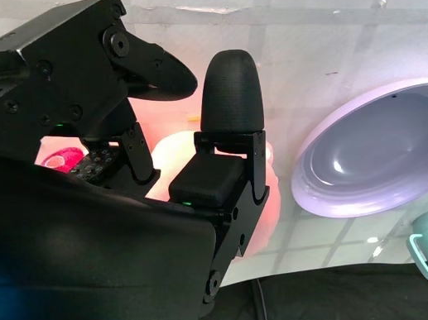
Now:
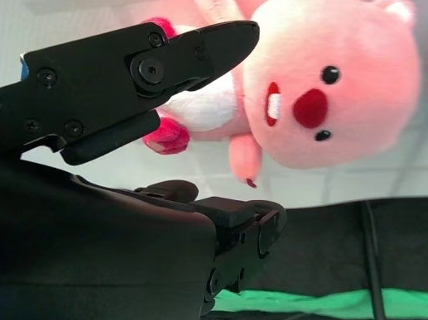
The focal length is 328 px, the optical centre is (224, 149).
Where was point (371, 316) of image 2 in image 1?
out of view
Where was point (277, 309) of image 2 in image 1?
out of view
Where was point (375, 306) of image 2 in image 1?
out of view
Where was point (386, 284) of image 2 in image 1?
out of view
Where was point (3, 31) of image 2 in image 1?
out of view
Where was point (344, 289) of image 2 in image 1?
out of view
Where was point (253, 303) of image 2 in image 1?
out of view
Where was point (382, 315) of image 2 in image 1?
out of view
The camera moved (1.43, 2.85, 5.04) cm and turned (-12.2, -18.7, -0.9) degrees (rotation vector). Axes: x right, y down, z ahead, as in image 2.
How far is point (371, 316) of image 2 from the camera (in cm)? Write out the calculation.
Match in image 1: out of view, so can't triangulate
Depth by eye ≈ 69.2 cm
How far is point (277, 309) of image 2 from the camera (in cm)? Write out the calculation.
Match in image 1: out of view, so can't triangulate
Depth by eye ≈ 74.0 cm
